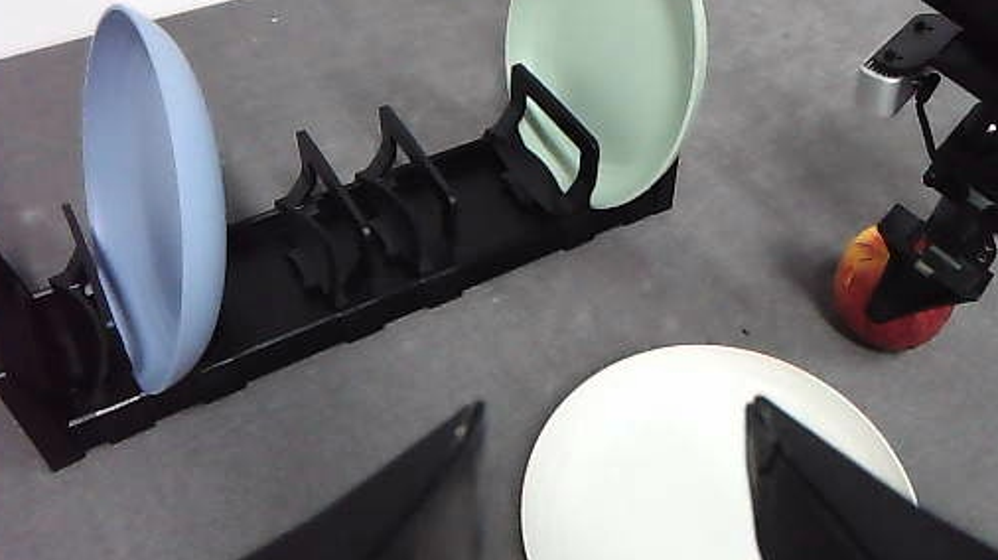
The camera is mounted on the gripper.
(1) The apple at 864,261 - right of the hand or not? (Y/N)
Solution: Y
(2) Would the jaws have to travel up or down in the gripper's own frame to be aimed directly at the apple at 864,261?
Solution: It's down.
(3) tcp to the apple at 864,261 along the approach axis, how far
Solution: Something like 394 mm.
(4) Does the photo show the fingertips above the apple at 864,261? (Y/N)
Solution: N.
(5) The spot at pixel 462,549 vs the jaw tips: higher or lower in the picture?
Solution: The spot at pixel 462,549 is lower in the picture.
